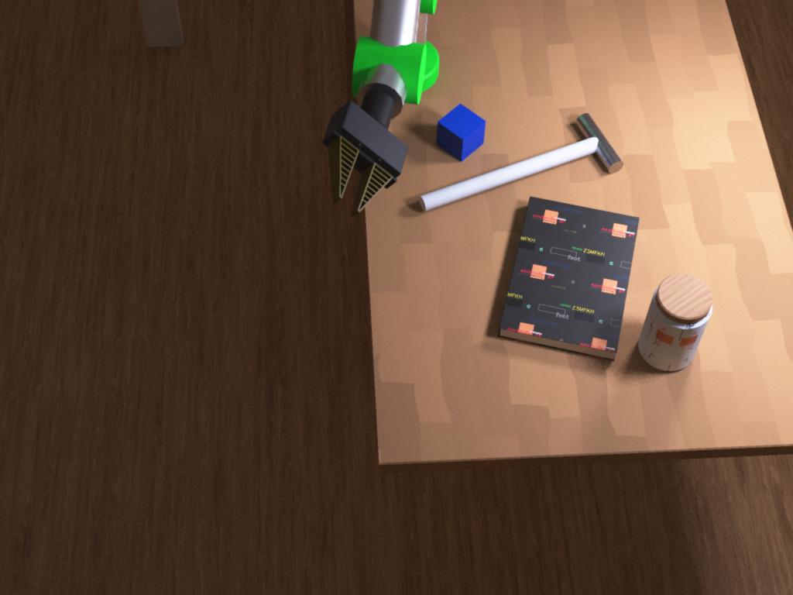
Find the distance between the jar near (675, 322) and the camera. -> 1.68 m
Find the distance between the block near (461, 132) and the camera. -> 1.95 m
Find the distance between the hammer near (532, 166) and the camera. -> 1.96 m
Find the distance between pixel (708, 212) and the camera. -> 1.94 m
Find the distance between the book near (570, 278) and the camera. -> 1.84 m
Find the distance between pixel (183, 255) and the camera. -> 2.85 m
